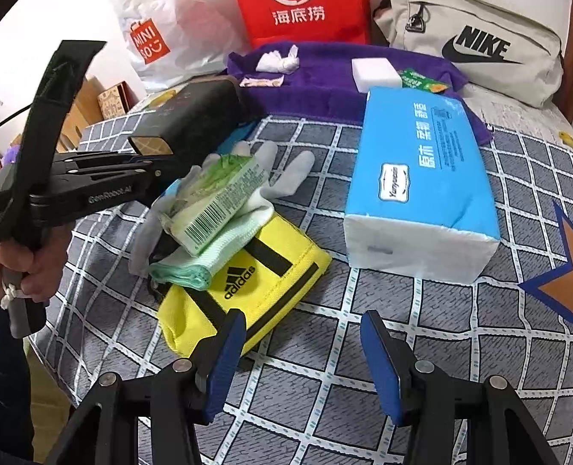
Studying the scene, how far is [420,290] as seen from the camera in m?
0.15

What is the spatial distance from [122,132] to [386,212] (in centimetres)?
45.9

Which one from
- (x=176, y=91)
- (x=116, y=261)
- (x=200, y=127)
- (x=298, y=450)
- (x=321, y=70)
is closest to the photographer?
(x=298, y=450)

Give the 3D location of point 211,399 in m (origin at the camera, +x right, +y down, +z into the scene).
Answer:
(-0.023, 0.048, 0.064)

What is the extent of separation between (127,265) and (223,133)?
0.573 ft

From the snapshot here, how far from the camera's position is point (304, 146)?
0.25 m

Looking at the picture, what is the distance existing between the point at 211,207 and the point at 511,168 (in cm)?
27.2

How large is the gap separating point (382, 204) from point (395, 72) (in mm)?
239

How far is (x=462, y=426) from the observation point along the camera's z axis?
0.09 metres

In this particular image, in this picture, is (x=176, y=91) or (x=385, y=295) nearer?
(x=385, y=295)

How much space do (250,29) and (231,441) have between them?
593mm

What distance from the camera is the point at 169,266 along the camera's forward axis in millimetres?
161

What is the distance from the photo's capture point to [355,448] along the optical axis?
0.324 feet

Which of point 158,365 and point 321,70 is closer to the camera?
point 158,365

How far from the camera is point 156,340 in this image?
167 millimetres

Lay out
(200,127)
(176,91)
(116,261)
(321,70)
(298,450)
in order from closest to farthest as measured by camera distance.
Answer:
1. (298,450)
2. (116,261)
3. (200,127)
4. (321,70)
5. (176,91)

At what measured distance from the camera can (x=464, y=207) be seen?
11.3cm

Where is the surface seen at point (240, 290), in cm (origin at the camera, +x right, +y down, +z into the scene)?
(-2.8, 3.5, 15.4)

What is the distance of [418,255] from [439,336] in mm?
52

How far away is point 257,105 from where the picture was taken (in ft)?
0.95

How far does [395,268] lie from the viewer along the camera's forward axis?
0.498ft

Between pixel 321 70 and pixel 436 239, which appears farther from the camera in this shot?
pixel 321 70

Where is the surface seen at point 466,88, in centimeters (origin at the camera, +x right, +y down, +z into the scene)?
(26.4, -22.4, 28.3)
